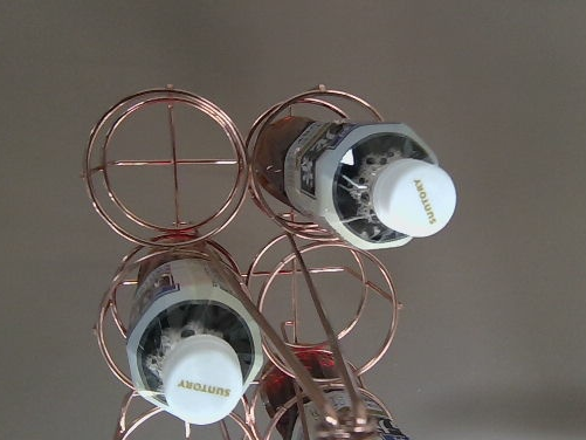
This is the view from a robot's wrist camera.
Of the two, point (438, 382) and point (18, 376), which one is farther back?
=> point (438, 382)
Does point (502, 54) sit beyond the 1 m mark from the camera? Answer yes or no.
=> no
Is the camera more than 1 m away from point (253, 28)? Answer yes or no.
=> no
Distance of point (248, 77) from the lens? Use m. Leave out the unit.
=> 0.524
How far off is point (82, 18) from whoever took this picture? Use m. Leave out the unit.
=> 0.495
